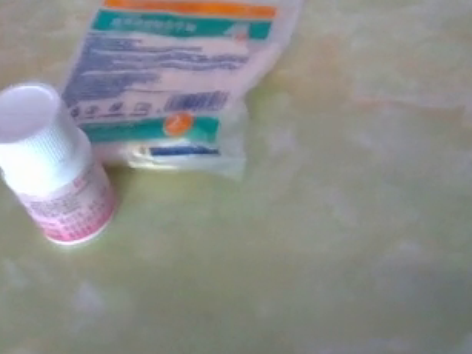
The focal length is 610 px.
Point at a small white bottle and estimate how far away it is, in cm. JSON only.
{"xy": [48, 163], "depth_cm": 17.5}
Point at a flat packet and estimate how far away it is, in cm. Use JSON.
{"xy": [177, 57], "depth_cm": 24.6}
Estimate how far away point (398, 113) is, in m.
0.22
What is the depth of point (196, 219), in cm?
20.5
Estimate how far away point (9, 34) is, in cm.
28.4
